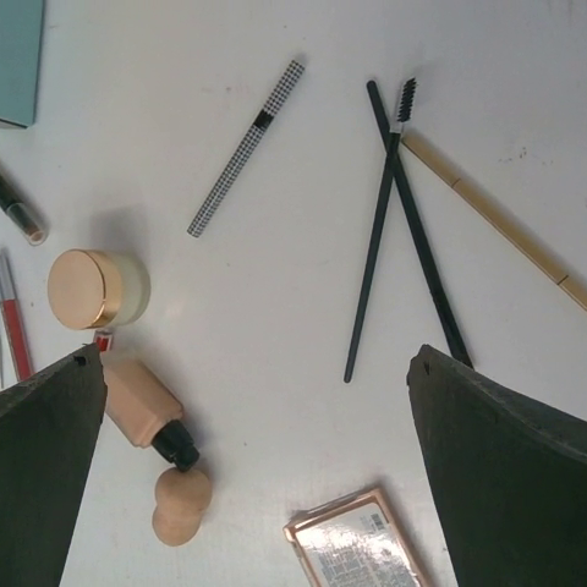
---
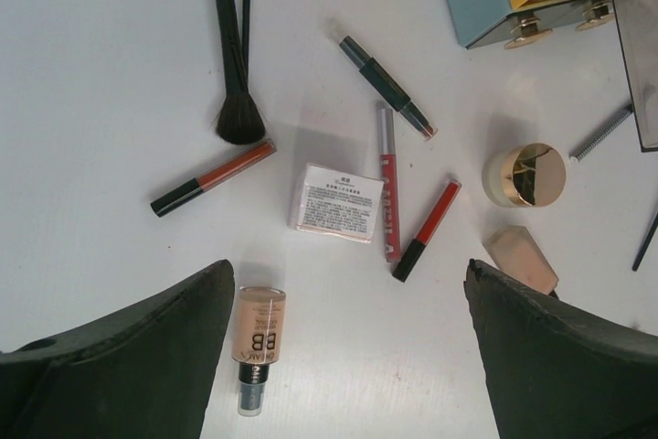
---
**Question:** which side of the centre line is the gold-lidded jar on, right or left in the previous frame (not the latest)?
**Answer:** left

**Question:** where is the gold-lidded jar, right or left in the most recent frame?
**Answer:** right

